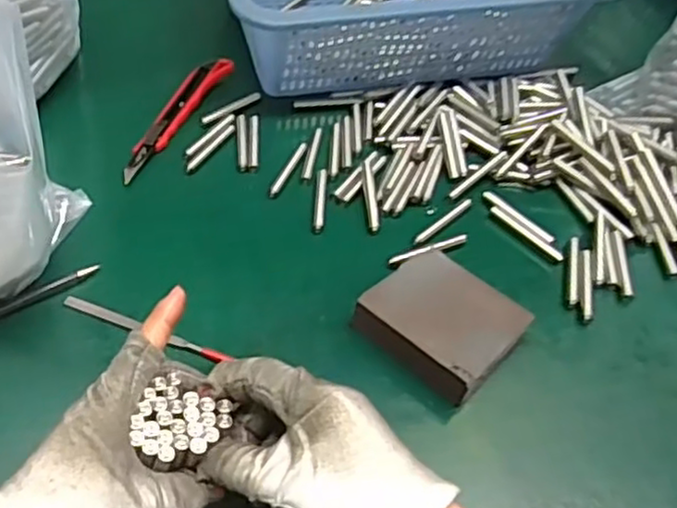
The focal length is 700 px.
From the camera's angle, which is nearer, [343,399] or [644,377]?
[343,399]

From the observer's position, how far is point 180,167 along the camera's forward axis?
522 mm

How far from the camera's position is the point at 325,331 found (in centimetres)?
44.6

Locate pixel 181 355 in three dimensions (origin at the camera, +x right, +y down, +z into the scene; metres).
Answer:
(-0.094, 0.061, 0.407)

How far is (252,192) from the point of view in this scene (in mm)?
517

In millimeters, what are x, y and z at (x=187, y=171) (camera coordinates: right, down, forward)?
(-115, -61, 521)

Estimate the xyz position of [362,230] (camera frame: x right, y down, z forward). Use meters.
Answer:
(0.013, -0.015, 0.505)

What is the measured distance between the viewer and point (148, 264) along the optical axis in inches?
18.23

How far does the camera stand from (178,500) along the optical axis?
0.314 metres

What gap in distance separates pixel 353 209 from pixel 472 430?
0.180 m

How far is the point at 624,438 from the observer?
427mm

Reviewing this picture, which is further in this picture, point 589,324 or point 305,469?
point 589,324

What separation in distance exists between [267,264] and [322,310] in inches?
2.09

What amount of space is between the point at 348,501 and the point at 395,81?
397mm

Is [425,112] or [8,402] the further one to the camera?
[425,112]

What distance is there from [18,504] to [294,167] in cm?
32.5

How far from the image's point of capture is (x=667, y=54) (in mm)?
593

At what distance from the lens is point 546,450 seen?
408 millimetres

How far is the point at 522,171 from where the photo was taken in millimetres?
566

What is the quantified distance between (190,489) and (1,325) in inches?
7.01

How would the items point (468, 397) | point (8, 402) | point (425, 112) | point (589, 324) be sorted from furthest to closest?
1. point (425, 112)
2. point (589, 324)
3. point (468, 397)
4. point (8, 402)

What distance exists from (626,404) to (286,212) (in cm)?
24.5

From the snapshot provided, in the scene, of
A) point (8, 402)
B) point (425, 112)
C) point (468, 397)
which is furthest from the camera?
point (425, 112)
